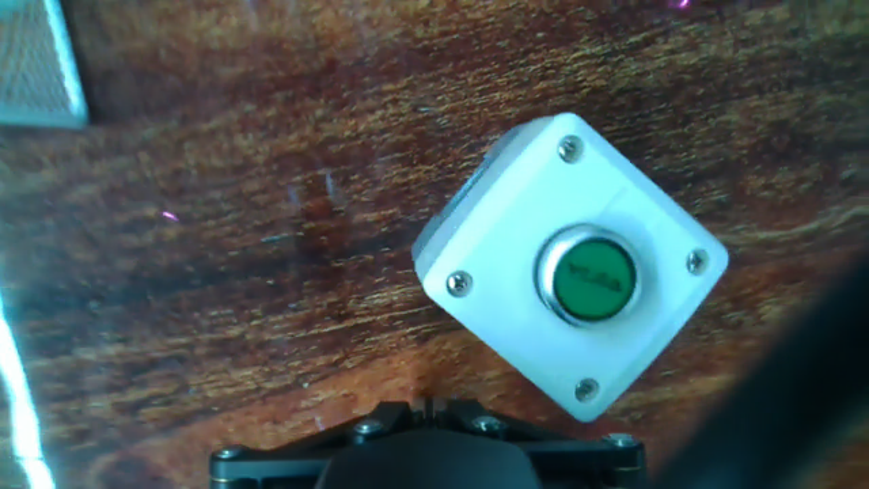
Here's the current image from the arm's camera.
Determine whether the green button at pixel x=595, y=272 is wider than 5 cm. no
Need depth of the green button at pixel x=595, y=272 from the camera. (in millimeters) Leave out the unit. 173
